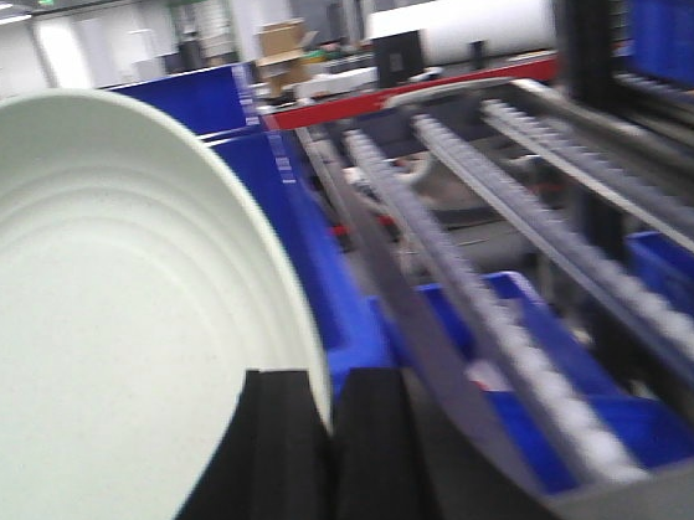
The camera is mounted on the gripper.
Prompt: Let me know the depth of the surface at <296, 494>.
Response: That's 0.081 metres.

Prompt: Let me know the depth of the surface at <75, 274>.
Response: That's 0.173 metres.

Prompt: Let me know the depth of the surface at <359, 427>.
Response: That's 0.095 metres.

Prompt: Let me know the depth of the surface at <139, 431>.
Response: That's 0.163 metres.

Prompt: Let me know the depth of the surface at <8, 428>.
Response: That's 0.174 metres.

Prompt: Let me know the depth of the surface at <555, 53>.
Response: That's 1.044 metres.

